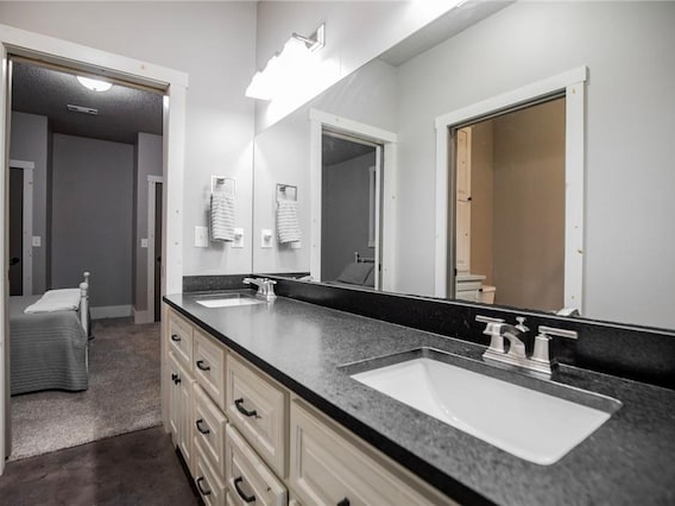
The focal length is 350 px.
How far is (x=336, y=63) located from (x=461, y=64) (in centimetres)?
71

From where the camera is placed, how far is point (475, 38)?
1.06 metres

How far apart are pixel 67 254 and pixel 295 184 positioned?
439 centimetres

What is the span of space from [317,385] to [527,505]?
391 millimetres

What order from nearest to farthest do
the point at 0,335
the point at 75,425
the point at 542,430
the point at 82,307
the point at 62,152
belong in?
the point at 542,430, the point at 0,335, the point at 75,425, the point at 82,307, the point at 62,152

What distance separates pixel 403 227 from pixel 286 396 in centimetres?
74

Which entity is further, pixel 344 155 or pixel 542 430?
pixel 344 155

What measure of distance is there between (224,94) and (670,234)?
2.24 meters

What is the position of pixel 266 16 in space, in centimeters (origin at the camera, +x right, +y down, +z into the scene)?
(-44, -148, 216)

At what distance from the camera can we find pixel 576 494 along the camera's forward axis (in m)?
0.39

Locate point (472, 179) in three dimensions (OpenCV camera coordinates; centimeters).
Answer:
(42, -23, 110)

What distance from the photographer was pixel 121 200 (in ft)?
16.4

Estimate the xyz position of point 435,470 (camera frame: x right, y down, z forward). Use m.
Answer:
(0.12, 0.27, 0.43)

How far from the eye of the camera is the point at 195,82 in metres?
2.07

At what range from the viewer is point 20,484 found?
151 cm

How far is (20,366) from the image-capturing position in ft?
7.76

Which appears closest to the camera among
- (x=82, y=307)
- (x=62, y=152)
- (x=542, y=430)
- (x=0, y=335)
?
(x=542, y=430)

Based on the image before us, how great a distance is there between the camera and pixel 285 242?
2.08 m

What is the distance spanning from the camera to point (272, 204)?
7.08 ft

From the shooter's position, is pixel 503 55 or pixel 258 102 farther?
pixel 258 102

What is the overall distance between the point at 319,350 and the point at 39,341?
103 inches

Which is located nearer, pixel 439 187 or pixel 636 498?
pixel 636 498

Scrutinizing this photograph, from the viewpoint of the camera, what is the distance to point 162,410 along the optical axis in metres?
2.08
